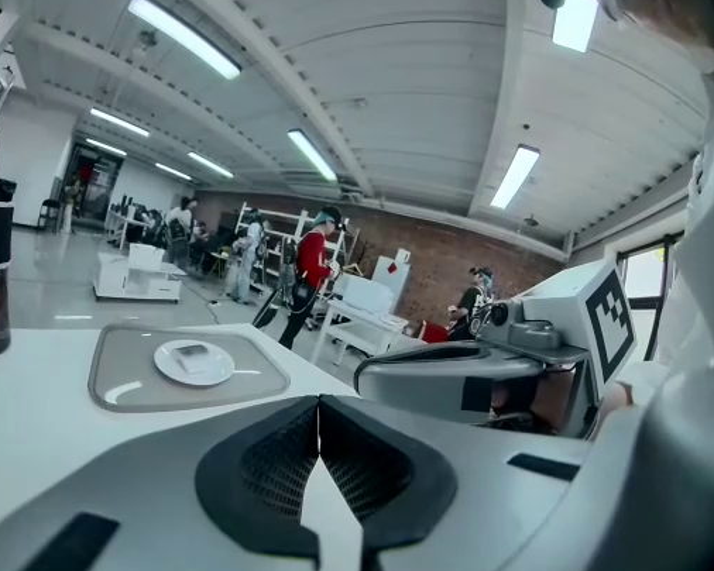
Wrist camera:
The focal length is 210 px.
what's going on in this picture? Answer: a gripper's-eye view of a big workshop-like room, with a tray and plate on a white table in front and several people standing around in the background.
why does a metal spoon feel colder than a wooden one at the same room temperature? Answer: metal conducts heat away from your hand faster than wood does.
Which of the surface at (479, 254) or the surface at (480, 374) is the shorter distance from the camera? Answer: the surface at (480, 374)
So how far away from us is the plate @ (195, 363) in this picture? Answer: around 0.31m
Depth estimate for the surface at (503, 199), please. Answer: around 2.79m
Estimate the distance that separates the surface at (402, 148) and the surface at (480, 374). Answer: around 3.59m
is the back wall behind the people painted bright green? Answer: no, it's brownish brick
